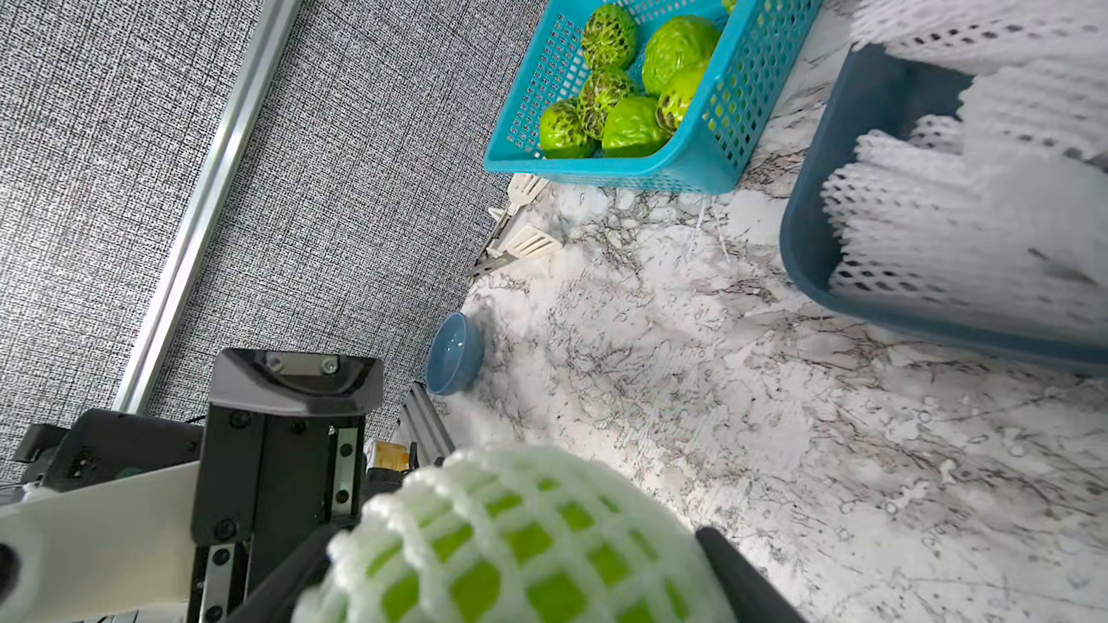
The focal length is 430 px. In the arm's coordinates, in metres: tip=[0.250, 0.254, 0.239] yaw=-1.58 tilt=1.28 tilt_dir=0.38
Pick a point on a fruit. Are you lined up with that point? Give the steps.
Fruit: at (684, 40)
Going straight down, the gripper lands at: (899, 610)
Error right in the image ≈ 0.029 m (measured parallel to the ground, though from here the point appears left of the landing spot)
Error up in the image ≈ 0.398 m
Image right, in the arm's axes = (cos(yaw), sin(yaw)) = (cos(-1.58), sin(-1.58)) = (-0.009, -1.000)
Image up, in the arm's axes = (-sin(yaw), cos(yaw)) = (1.000, -0.009)
Move = error right × image right + error up × image up = 0.029 × (-0.009, -1.000) + 0.398 × (1.000, -0.009) = (0.398, -0.033) m
New position = tip + move = (0.250, 0.254) + (0.398, -0.033) = (0.648, 0.221) m
Length of the move = √(0.398² + (-0.033)²) = 0.399 m
Lined up (within 0.02 m)? 0.399 ≥ 0.02, so no
